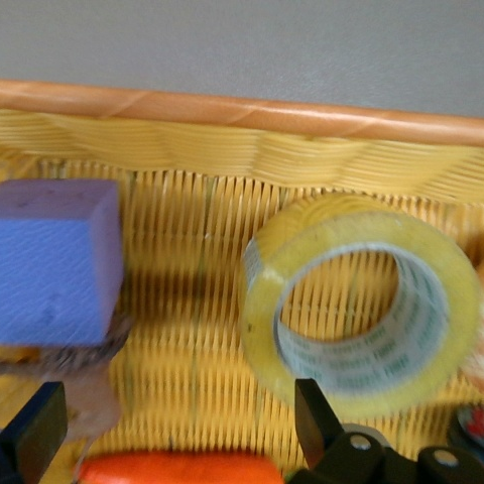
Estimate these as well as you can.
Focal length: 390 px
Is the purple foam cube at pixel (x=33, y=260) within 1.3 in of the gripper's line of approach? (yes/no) No.
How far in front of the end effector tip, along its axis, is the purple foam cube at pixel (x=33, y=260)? The purple foam cube at pixel (x=33, y=260) is 6 mm ahead.
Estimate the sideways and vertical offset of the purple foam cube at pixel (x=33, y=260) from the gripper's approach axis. In gripper coordinates, pointing the fingers straight at the purple foam cube at pixel (x=33, y=260) calls for a shift of 62 mm left and 52 mm up.
